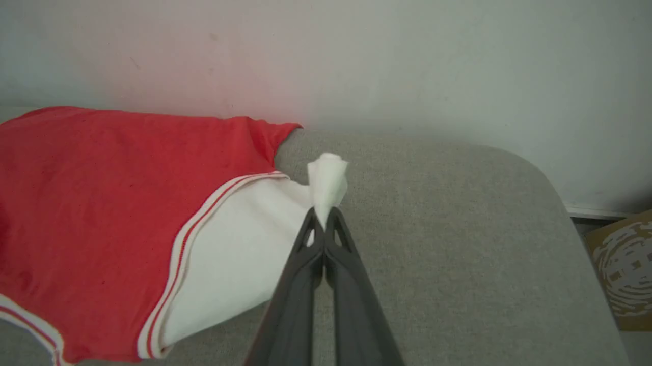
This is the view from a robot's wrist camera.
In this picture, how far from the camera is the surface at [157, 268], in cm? about 19.3 cm
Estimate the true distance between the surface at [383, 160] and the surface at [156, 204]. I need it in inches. about 9.3 in
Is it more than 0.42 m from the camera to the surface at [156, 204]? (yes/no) no
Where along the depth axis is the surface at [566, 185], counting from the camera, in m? about 0.531 m
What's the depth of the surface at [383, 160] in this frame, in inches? about 11.4 in
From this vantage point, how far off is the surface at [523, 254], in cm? about 24.5 cm
